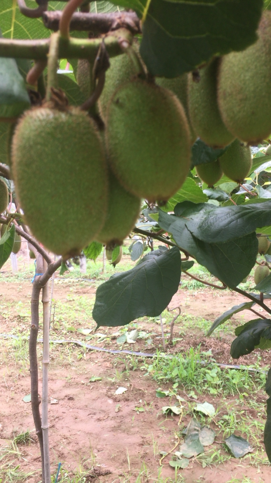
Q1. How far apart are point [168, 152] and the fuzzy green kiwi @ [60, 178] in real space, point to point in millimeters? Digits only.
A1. 52

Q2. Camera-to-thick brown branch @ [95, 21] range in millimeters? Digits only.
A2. 244

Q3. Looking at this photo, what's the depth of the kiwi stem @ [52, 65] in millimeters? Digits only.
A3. 224

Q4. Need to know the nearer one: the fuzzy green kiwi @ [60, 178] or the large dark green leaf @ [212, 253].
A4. fuzzy green kiwi

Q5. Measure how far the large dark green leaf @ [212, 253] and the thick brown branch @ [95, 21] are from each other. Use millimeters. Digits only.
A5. 274

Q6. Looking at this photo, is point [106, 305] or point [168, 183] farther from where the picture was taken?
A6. point [106, 305]

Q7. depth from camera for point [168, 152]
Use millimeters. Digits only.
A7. 235

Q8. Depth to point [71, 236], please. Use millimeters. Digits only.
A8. 226

